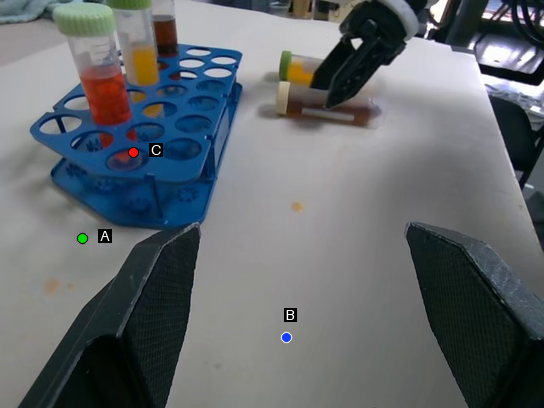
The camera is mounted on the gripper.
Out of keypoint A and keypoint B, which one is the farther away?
keypoint A
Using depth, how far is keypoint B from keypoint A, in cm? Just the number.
15.0
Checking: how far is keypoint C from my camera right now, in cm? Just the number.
22.9
